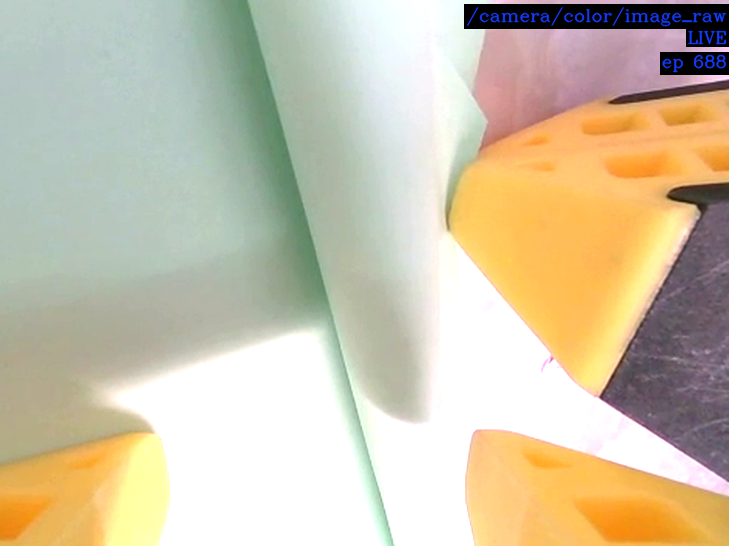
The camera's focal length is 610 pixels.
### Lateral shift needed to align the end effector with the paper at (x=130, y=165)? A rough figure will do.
Left: 23 mm

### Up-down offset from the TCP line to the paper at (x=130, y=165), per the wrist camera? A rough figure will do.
Up: 46 mm

